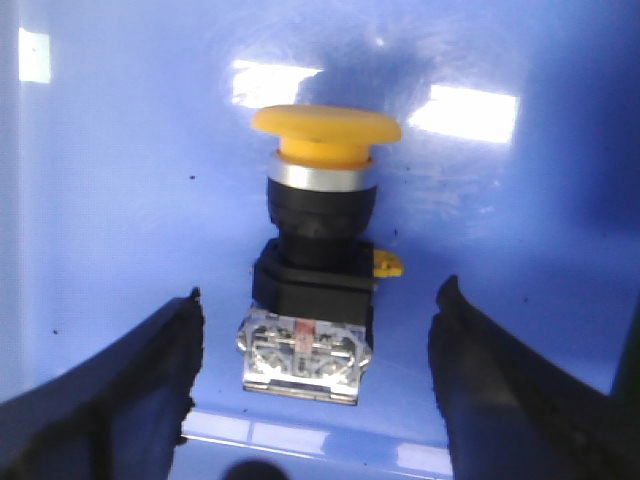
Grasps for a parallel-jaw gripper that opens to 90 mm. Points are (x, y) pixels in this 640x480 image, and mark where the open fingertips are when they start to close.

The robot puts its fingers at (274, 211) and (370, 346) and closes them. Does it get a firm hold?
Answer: No

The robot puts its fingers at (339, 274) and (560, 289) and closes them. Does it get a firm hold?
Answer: No

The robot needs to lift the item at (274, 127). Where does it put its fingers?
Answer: [[228, 233], [439, 259]]

